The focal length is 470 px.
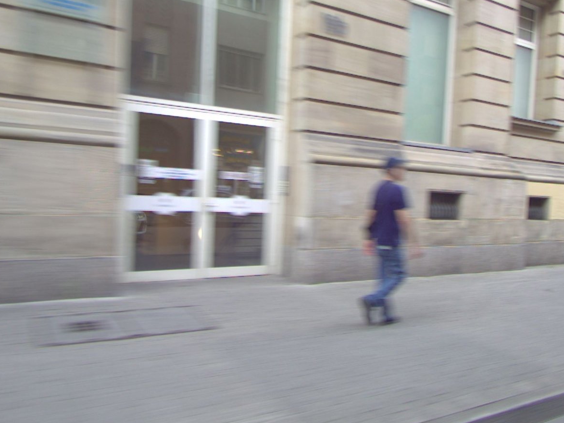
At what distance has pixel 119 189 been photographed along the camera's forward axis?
5.83m

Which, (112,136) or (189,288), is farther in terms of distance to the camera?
(189,288)

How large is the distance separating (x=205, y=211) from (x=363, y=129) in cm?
287

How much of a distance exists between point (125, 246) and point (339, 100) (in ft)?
12.6

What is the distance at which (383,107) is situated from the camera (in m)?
7.92

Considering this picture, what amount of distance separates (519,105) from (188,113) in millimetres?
8270

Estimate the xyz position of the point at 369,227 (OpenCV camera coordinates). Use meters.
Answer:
(0.92, 0.16, 5.00)

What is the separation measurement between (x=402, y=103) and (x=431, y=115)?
84 centimetres

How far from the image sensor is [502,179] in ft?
30.1

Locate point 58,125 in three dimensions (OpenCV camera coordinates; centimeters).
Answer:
(-250, -92, 527)

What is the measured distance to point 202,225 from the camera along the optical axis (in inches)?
272

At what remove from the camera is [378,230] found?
4937 mm

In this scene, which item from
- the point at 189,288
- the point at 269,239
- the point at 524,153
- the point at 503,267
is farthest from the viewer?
the point at 524,153

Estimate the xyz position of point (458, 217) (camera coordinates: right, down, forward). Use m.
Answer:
(3.21, 0.10, 8.64)

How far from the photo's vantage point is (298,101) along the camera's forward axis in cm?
721

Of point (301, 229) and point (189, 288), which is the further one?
point (301, 229)

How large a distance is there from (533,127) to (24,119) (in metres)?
9.98

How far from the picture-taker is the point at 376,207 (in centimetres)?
492

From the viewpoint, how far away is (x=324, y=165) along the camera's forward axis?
7.03 m

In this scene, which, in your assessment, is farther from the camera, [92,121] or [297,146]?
[297,146]

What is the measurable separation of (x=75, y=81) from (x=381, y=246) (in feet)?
12.8

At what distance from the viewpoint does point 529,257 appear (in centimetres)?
1024

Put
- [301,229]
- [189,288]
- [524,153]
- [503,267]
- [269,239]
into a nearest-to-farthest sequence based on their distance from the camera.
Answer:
[189,288] < [301,229] < [269,239] < [503,267] < [524,153]
